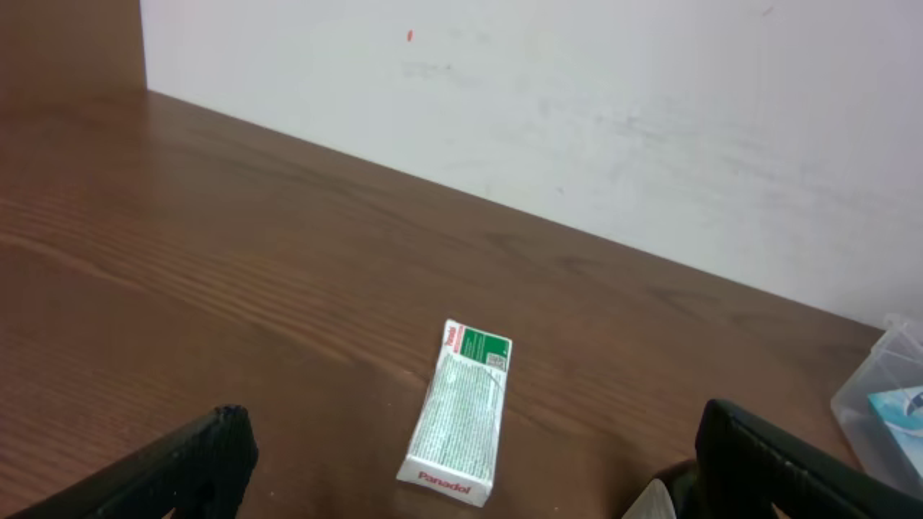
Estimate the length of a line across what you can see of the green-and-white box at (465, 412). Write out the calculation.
Actual span: about 4.6 cm
Edge pixels: (426, 400), (500, 424)
Span in the image = sqrt((500 - 426)^2 + (424 - 400)^2) = 78 px
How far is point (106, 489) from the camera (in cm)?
6.1
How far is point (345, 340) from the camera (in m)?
0.343
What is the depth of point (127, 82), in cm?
61.2
